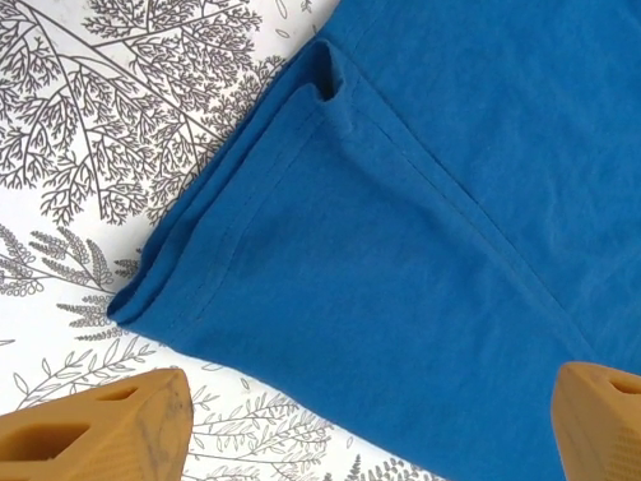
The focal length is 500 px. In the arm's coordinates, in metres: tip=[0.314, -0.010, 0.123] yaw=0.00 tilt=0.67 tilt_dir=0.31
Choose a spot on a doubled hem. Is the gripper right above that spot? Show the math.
Doubled hem: at (227, 217)
Spot straight below the gripper: (191, 247)
Error right in the picture: about 0.016 m
Error up in the picture: about 0.007 m
Picture right, in the arm's axes = (cos(yaw), sin(yaw)) = (cos(0.00), sin(0.00)) = (1.000, 0.000)
Picture up, in the arm's axes = (-sin(yaw), cos(yaw)) = (0.000, 1.000)
Move = error right * picture right + error up * picture up = 0.016 * (1.000, 0.000) + 0.007 * (0.000, 1.000) = (0.016, 0.007) m
New position = tip + move = (0.314, -0.010) + (0.016, 0.007) = (0.330, -0.003) m
Length of the move = sqrt(0.016^2 + 0.007^2) = 0.017 m
Lined up (within 0.02 m)? 0.017 < 0.02, so yes
